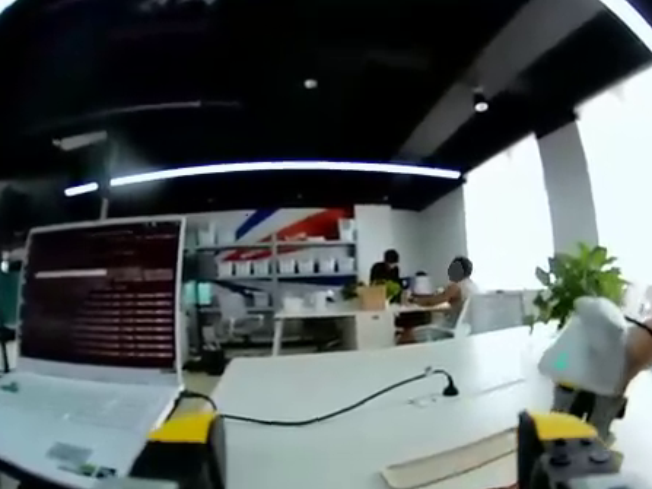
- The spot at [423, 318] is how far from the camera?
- 340.0cm or so.
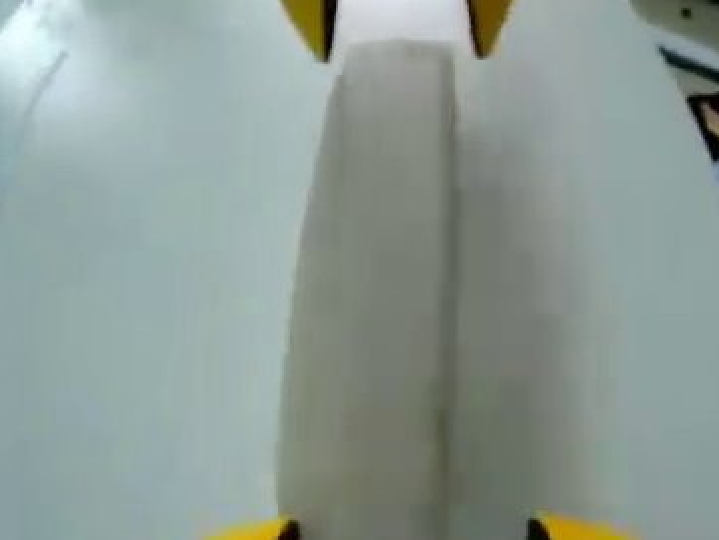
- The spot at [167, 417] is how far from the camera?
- 16.5cm or so.
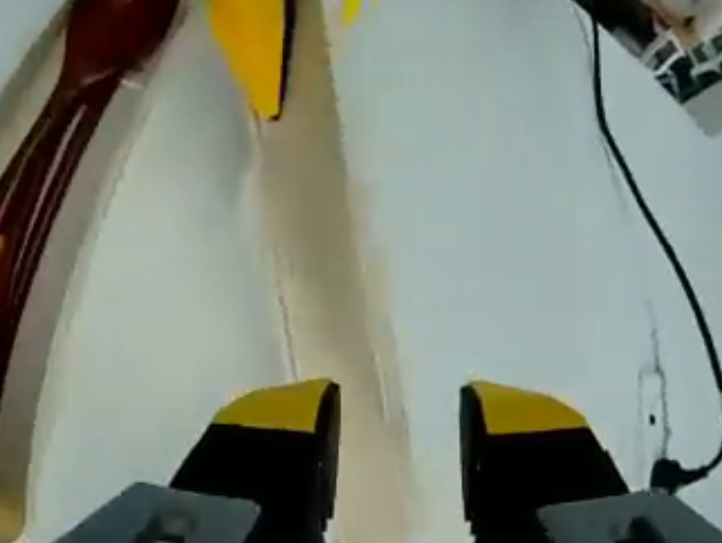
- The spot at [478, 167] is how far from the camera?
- 26.8cm or so.
